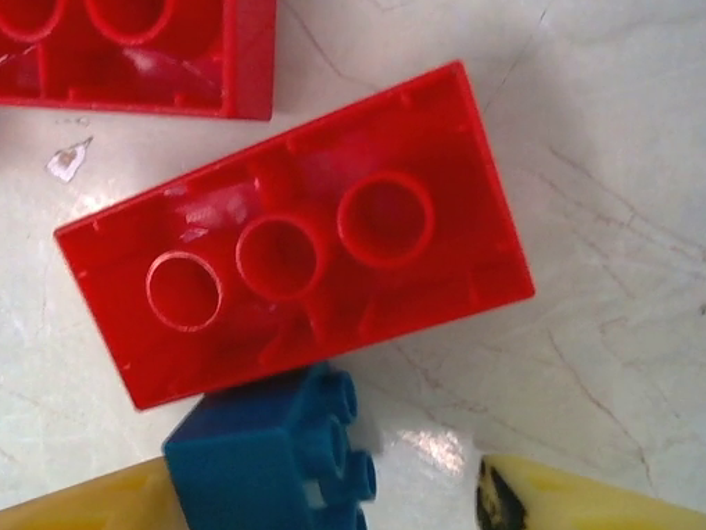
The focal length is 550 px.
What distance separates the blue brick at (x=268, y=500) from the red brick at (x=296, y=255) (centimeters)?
3.6 centimeters.

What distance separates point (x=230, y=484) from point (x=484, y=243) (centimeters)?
5.0 centimeters.

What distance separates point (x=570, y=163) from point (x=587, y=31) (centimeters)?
2.0 centimeters.

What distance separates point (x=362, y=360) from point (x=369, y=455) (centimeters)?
1.7 centimeters.

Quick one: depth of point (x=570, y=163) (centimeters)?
8.9 centimeters.

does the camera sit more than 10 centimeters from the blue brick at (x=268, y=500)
No.

